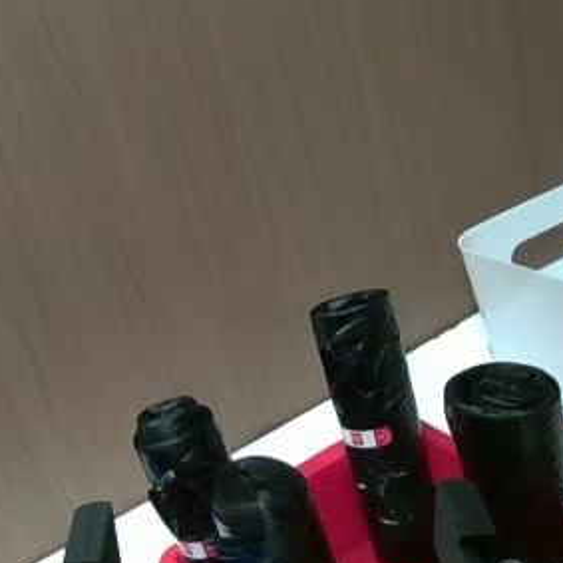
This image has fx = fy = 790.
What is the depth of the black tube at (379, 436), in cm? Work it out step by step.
Real size ≈ 4.4 cm
Edge pixels: (346, 445), (421, 425)
Size in the image = √((421 − 346)² + (445 − 425)²) = 78 px
Depth = focal length × real size / size in the image = 790 × 4.4 / 78 = 44.6 cm
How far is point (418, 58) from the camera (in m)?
0.651
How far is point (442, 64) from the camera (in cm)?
66.4
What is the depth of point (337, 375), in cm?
42.2
